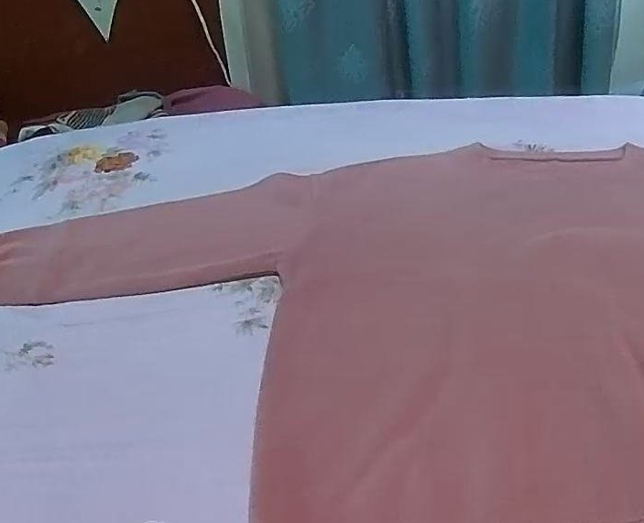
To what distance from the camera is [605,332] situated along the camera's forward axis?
0.464 meters

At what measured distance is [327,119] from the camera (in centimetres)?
91.0

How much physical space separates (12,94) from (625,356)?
1.978 metres

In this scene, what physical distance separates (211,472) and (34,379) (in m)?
0.195

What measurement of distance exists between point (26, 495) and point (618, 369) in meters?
0.408

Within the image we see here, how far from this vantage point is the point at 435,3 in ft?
5.326

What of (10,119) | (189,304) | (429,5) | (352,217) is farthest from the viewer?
(10,119)

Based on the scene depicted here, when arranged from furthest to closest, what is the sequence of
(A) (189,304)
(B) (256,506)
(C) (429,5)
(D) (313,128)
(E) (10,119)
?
1. (E) (10,119)
2. (C) (429,5)
3. (D) (313,128)
4. (A) (189,304)
5. (B) (256,506)

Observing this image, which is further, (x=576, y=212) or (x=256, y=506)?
(x=576, y=212)

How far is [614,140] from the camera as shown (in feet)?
2.514

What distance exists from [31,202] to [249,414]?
51.6cm

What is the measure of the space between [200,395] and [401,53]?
1.427 meters

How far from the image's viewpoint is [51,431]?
0.451 meters

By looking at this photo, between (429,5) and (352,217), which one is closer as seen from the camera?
(352,217)

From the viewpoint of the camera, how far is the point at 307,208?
26.87 inches

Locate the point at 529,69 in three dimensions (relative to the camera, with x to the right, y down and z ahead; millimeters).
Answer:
(515, -507, 1648)

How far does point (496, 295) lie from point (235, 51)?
1470mm

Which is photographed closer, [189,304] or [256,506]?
[256,506]

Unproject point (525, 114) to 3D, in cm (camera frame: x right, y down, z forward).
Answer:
(26.0, -19.8, 85.5)

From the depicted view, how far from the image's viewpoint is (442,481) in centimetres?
36.8

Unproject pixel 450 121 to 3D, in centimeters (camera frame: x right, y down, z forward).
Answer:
(16.1, -18.4, 86.2)

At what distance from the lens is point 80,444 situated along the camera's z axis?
438 millimetres

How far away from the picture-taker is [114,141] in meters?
0.949
